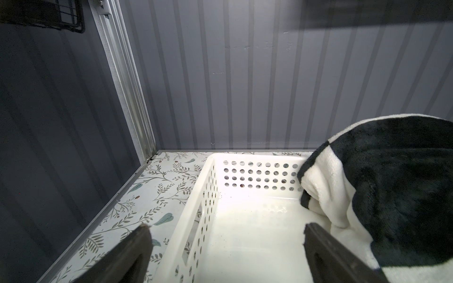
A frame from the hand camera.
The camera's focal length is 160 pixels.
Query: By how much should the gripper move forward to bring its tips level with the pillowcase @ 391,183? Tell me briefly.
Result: 54 millimetres or so.
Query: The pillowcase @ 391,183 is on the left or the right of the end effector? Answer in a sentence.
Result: Pretty sure it's right.
